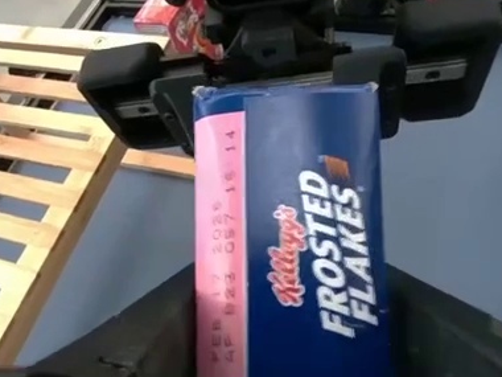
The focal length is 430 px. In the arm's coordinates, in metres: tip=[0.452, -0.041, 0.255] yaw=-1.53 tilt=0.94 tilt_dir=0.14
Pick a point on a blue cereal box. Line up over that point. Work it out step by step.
Blue cereal box: pixel (287, 229)
Going straight down, the gripper lands at: (290, 281)
Error right in the picture ≈ 0.001 m
Error up in the picture ≈ -0.002 m
Picture right, in the arm's axes = (cos(yaw), sin(yaw)) = (cos(-1.53), sin(-1.53)) = (0.041, -0.999)
Picture up, in the arm's axes = (-sin(yaw), cos(yaw)) = (0.999, 0.041)
Move = error right × picture right + error up × picture up = 0.001 × (0.041, -0.999) + (-0.002) × (0.999, 0.041) = (-0.002, -0.001) m
Target = tip + move = (0.452, -0.041) + (-0.002, -0.001) = (0.450, -0.042) m
Distance to move = √((-0.002)² + (-0.001)²) = 0.002 m
Lined up already (within 0.02 m)? 0.002 < 0.02, so yes
